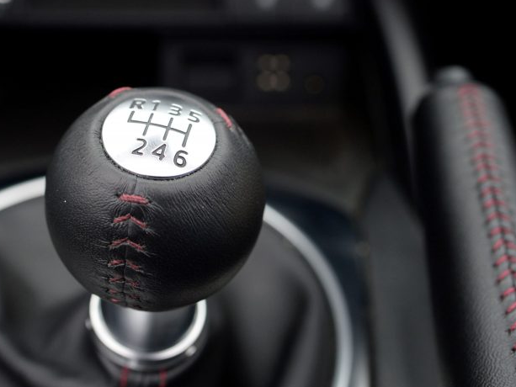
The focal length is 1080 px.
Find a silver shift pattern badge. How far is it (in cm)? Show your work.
Position in the image: (158, 136)
Edge pixels: (102, 132), (215, 140)
Size in the image = sqrt((215 - 102)**2 + (140 - 132)**2) = 113 px
Physical size ~ 2.6 cm
Depth = focal length * physical size / size in the image = 1080 * 2.6 / 113 = 24.8 cm
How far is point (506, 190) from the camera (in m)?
0.295
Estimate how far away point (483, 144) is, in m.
0.307
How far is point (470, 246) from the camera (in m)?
0.285
